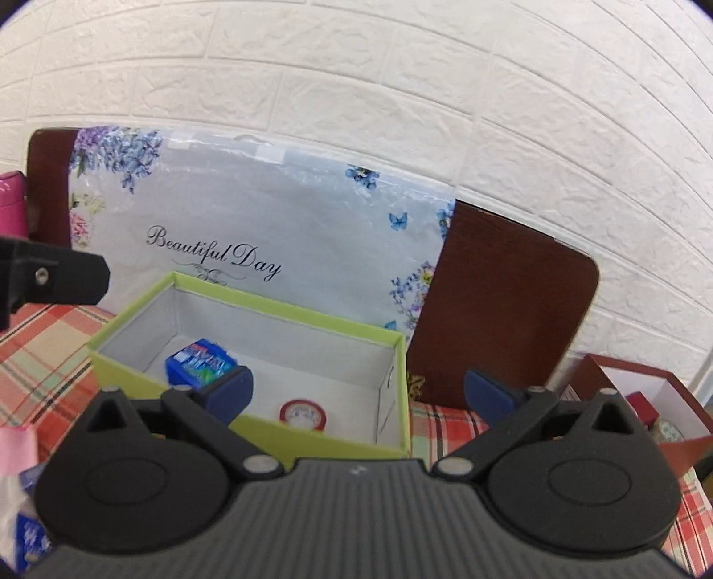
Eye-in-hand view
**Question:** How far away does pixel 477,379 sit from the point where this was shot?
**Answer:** It's roughly 11.8cm from the lens.

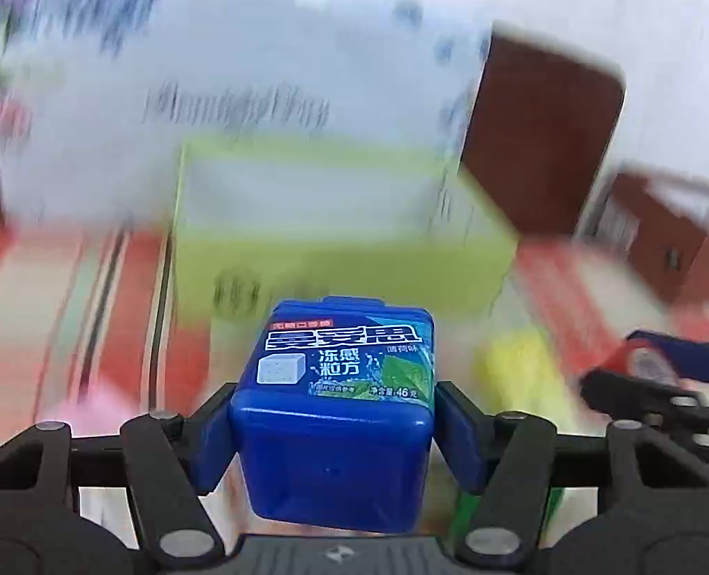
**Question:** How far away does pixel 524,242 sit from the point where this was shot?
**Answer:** It's roughly 62.6cm from the lens.

